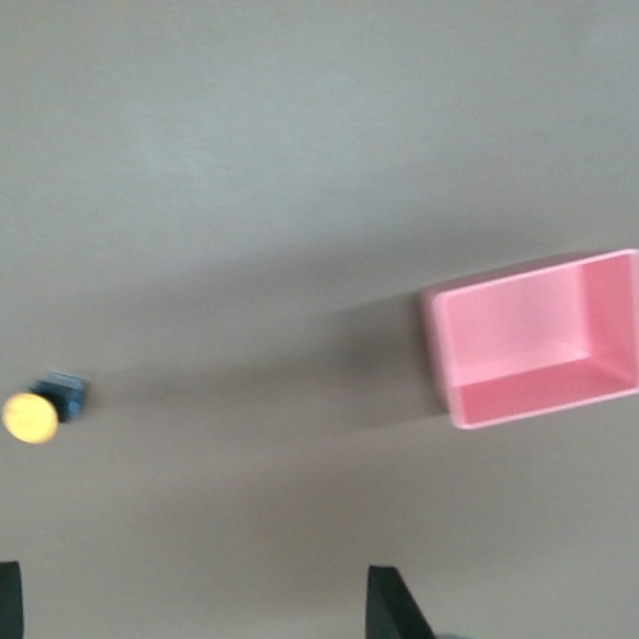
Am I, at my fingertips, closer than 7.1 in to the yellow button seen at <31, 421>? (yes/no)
No

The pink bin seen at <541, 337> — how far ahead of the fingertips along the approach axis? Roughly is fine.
13 in ahead.

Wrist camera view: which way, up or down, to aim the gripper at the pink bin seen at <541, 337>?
Move the hand up.

